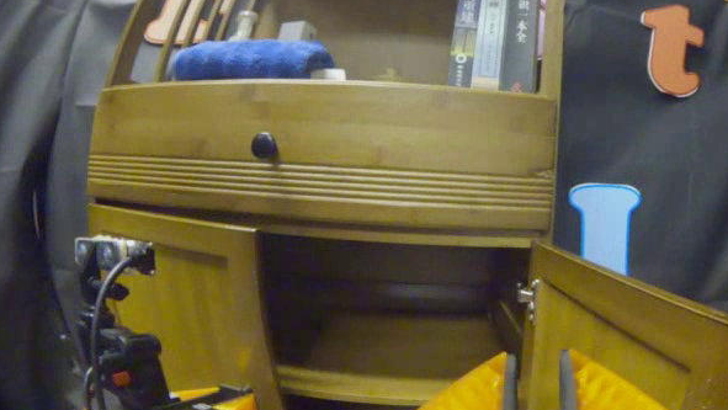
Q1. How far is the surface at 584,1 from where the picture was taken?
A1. Approx. 63 cm.

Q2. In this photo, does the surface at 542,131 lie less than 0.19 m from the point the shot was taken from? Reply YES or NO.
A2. NO.

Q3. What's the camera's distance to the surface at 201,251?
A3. Approx. 34 cm.

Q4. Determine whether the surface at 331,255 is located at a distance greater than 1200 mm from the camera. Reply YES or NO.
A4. NO.

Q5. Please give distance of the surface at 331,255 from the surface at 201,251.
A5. Approx. 31 cm.

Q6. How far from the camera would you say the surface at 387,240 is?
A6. Approx. 33 cm.

